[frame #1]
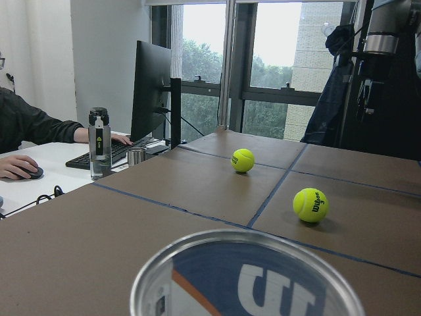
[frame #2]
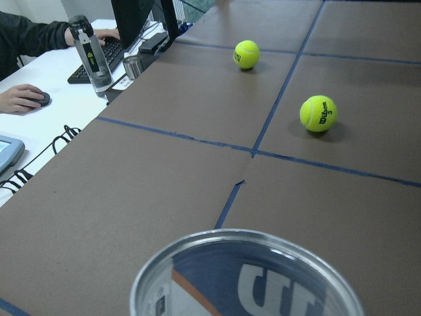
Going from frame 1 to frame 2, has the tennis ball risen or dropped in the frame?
risen

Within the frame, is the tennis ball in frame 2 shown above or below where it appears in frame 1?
above

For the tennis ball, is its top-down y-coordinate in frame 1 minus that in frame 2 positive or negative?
positive

